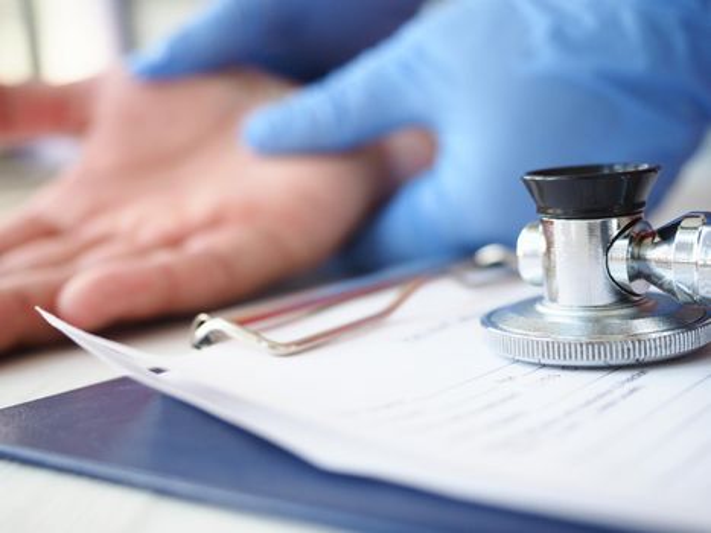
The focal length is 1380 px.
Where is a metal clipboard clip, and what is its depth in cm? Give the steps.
Pixel: (335, 299)
Opposite edges: (192, 344), (515, 256)
Size in pixels = sqrt((515 - 192)^2 + (344 - 256)^2) = 335 px
Actual size ≈ 10.5 cm
Depth = focal length * actual size / size in pixels = 1380 * 10.5 / 335 = 43.3 cm
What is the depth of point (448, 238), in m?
0.528
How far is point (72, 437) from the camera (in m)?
0.337
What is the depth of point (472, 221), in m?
0.512
